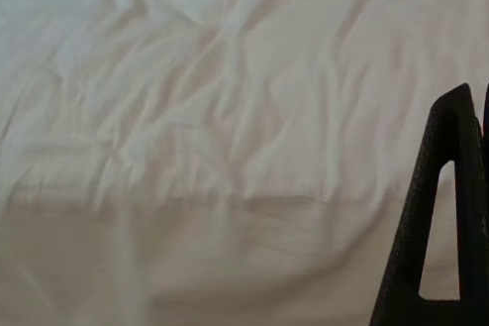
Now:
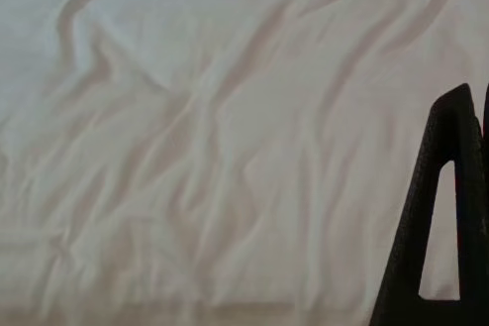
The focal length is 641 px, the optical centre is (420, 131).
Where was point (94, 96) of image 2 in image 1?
[134, 29]
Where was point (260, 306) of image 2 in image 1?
[286, 198]
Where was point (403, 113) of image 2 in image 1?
[409, 40]
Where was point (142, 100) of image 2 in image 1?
[177, 32]
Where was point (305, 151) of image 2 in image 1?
[323, 71]
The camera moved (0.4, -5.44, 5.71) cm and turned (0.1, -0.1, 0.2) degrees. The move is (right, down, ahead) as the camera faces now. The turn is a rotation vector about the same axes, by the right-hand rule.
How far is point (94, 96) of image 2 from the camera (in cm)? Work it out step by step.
Match in image 1: (134, 29)
Lens distortion: small
With the camera's turn undone = (134, 29) rotated by (-0.1, 0.1, -0.2) degrees = (135, 31)
Disparity in y = 31 - 96 = -65 px
Pixels from centre = 31 - 131 = -100 px
Depth = (focal length · move down - pixels from centre · move ahead) / disparity = (641 · (-5.44) - (-100) · 5.71) / (-65) = (-3487.04 - (-571)) / (-65) = -2916.04 / (-65) = 44.9 cm
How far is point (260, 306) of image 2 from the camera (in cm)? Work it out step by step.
Match in image 1: (286, 198)
Lens distortion: small
With the camera's turn undone = (286, 198) rotated by (-0.1, 0.1, -0.2) degrees = (287, 200)
Disparity in y = 200 - 306 = -106 px
Pixels from centre = 200 - 131 = 69 px
Depth = (focal length · move down - pixels from centre · move ahead) / disparity = (641 · (-5.44) - 69 · 5.71) / (-106) = (-3487.04 - 393.99) / (-106) = -3881.03 / (-106) = 36.6 cm
